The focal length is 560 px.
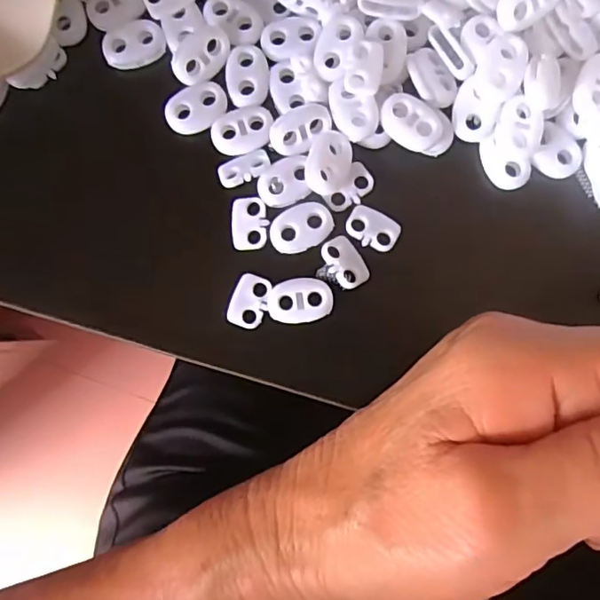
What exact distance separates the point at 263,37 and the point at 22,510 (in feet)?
3.993

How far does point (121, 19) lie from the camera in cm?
20.4

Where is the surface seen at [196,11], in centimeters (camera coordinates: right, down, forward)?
(-3.7, -10.4, 20.3)

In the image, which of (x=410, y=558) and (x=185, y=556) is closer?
(x=410, y=558)

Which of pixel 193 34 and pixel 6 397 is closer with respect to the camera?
pixel 193 34

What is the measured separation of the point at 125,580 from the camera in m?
0.161

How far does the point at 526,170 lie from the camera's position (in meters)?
0.197

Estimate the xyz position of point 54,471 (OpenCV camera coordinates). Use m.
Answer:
(-0.500, 0.350, 1.146)

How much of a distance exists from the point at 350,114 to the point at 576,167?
8.2cm

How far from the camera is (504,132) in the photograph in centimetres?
19.4

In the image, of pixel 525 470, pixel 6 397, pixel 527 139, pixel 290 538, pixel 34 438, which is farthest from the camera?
pixel 34 438

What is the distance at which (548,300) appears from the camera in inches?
8.29

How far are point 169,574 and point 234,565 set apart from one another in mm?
21

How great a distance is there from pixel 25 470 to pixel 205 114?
3.622 ft

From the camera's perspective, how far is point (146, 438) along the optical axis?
1.326ft

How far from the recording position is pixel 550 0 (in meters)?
0.185

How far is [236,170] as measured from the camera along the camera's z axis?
0.649 feet

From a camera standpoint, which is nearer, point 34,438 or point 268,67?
point 268,67

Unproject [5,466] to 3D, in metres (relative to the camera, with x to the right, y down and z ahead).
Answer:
(-0.556, 0.314, 1.063)

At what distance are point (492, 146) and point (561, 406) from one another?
10.8cm

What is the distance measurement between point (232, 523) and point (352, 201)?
113mm

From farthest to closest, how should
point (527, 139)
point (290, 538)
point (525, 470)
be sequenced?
point (527, 139) → point (290, 538) → point (525, 470)

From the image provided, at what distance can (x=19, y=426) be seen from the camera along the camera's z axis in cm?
101.7
